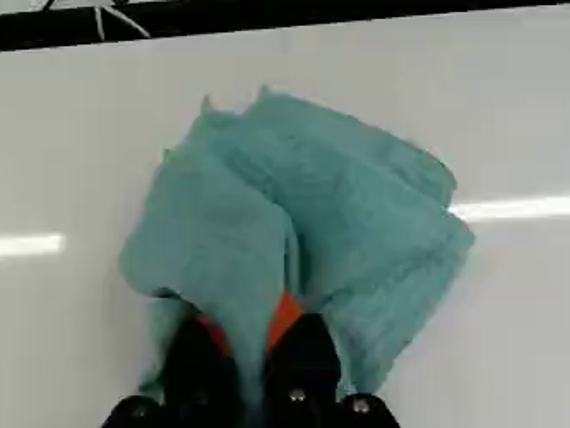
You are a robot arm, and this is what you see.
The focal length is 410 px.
**What's the camera depth reading for the spot at pixel (96, 259)? Give it in centimeters. Tell me briefly.**
Roughly 21.5 centimetres from the viewpoint.

**how far the spot at pixel (190, 101) from the spot at pixel (96, 259)
Give it in centimeters. Tell me briefly.**
11.4 centimetres or so.

**Check if the spot at pixel (89, 324) is closer to camera than the spot at pixel (481, 31). Write 1 for yes and 0 for no.**
1

**Give the depth of the spot at pixel (406, 26) relative to the camera. Give it in centimeters. Tell me briefly.**
Close to 29.5 centimetres.

**What's the camera depth reading for the spot at pixel (324, 57)? Give it in centimeters. Tell me briefly.**
I'd say 28.0 centimetres.

**Check whether the distance from the camera to the spot at pixel (81, 79) exceeds 12 centimetres. Write 1 for yes and 0 for no.**
1

